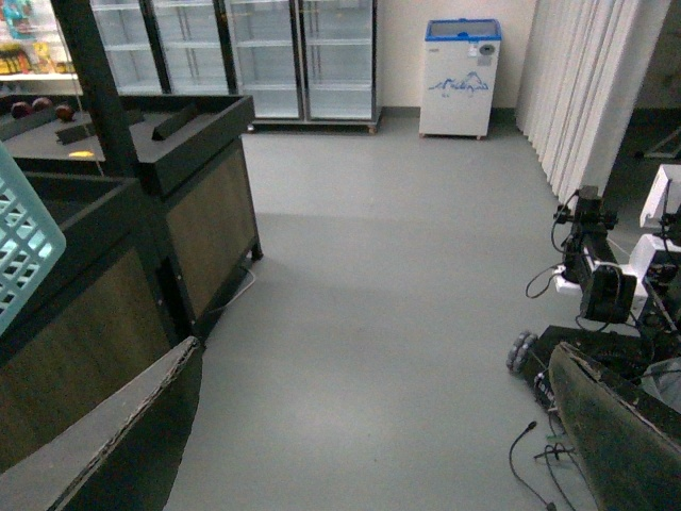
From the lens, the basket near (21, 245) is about 0.443 m away.
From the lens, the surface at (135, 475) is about 0.074 m away.
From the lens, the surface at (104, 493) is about 0.066 m away.
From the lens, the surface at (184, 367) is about 0.088 m away.
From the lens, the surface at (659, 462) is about 0.070 m away.
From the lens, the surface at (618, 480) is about 0.079 m away.
